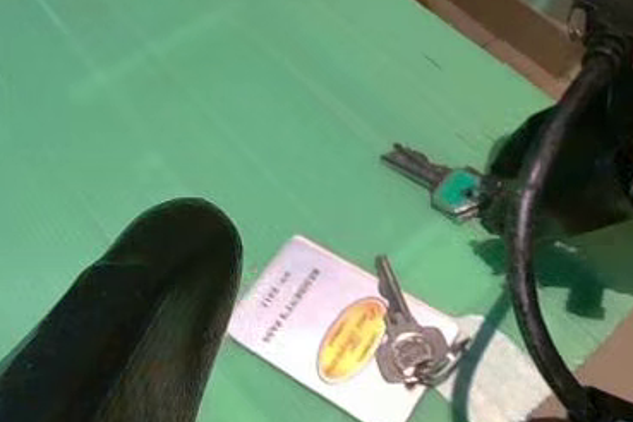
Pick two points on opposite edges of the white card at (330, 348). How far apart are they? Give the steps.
Actual span ~ 4.8 cm
Edges: (306, 386), (375, 280)
Span in pixels = sqrt((375 - 306)**2 + (386 - 280)**2) = 126 px
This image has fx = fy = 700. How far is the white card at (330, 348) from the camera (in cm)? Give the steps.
Depth = focal length * actual span / span in pixels = 700 * 4.8 / 126 = 26.7 cm
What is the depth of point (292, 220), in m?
0.302
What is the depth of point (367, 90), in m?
0.344
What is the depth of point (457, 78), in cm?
34.6
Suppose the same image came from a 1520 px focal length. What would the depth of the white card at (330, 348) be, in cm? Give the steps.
Depth = focal length * actual span / span in pixels = 1520 * 4.8 / 126 = 57.9 cm
